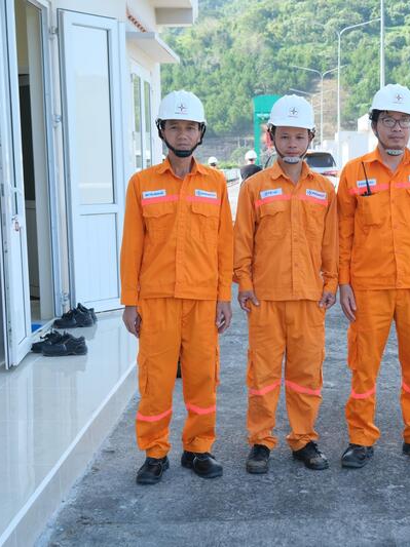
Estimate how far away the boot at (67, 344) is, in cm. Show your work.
Edges: (41, 350), (87, 348)
Real span ≈ 30.9 cm
Apparent span = √((87 - 41)² + (350 - 348)²) = 46 px
Focal length ≈ 800 px
Distance = focal length × real span / apparent span = 800 × 30.9 / 46 = 537.4 cm
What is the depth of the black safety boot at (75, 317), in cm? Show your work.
Edges: (53, 322), (96, 318)
Real span ≈ 34.2 cm
Apparent span = √((96 - 53)² + (322 - 318)²) = 43 px
Distance = focal length × real span / apparent span = 800 × 34.2 / 43 = 636.3 cm
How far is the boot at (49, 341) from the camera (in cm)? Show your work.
Edges: (31, 351), (66, 332)
Real span ≈ 27.3 cm
Apparent span = √((66 - 31)² + (351 - 332)²) = 40 px
Distance = focal length × real span / apparent span = 800 × 27.3 / 40 = 546.0 cm
